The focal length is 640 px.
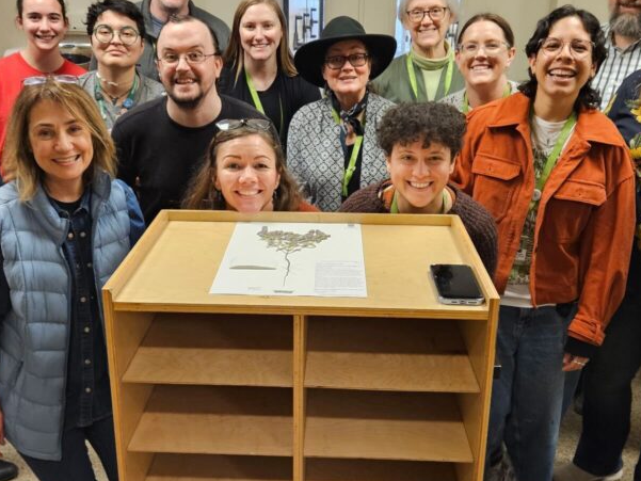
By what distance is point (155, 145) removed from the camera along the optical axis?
1.93 meters

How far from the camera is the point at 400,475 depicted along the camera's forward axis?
1.46 meters

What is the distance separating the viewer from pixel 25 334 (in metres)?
1.50

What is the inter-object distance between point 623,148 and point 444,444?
0.95 meters

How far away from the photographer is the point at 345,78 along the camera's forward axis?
2.04 meters

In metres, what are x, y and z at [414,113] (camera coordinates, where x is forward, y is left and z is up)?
(1.57, -0.23, 0.31)

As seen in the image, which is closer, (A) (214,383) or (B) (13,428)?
(A) (214,383)

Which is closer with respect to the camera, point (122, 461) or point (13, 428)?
point (122, 461)

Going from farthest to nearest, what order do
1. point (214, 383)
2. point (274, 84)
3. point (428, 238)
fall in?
point (274, 84)
point (428, 238)
point (214, 383)

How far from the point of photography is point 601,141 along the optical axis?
169cm

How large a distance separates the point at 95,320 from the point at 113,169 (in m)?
0.37

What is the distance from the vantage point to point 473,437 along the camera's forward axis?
49.7 inches

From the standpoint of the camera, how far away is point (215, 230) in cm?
144

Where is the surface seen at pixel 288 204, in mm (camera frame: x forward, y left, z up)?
(1746, 87, 99)

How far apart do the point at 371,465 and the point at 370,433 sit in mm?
207

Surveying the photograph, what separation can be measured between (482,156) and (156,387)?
3.53 feet

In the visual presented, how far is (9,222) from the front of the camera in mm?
1431

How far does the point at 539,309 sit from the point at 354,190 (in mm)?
671

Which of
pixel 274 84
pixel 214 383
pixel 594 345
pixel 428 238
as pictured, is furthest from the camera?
pixel 274 84

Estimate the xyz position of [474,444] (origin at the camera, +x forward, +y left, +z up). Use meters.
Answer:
(1.26, -0.30, -0.40)

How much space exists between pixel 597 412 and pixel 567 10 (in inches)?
53.6

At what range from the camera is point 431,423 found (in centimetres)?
135

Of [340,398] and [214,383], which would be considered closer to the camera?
[214,383]
